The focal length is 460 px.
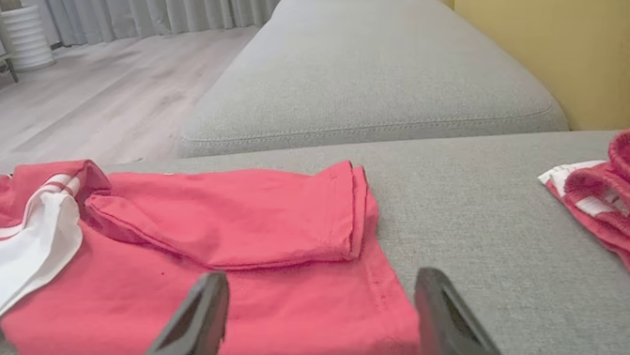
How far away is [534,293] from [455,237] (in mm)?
61

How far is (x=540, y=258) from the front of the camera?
0.854ft

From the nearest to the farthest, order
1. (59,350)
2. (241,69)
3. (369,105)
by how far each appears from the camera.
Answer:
(59,350), (369,105), (241,69)

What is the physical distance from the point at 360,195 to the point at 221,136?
370mm

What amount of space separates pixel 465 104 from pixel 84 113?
1883 millimetres

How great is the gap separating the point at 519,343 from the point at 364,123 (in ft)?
1.426

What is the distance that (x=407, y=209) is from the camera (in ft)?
1.046

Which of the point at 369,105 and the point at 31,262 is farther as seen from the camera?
the point at 369,105

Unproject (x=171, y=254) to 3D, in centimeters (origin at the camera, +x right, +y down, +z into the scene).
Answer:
(-8.6, 4.6, 27.3)

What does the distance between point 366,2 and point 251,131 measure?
2.801 ft

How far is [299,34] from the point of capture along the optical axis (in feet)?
3.321

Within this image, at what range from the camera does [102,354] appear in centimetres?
21.0

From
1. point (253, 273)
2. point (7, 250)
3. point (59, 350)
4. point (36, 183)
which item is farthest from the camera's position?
point (36, 183)

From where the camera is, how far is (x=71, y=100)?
2294mm

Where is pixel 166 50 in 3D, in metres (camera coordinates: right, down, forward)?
(-0.968, -0.821, 3.164)

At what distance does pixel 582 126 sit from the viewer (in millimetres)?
625

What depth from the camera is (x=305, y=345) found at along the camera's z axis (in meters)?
0.199

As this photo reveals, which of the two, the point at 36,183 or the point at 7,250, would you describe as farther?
the point at 36,183

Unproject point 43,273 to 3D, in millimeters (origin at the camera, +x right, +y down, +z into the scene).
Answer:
(-155, 55, 258)

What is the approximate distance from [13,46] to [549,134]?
10.958 feet

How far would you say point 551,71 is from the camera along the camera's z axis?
0.714 metres

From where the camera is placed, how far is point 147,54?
317.1 cm

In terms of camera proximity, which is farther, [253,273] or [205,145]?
[205,145]
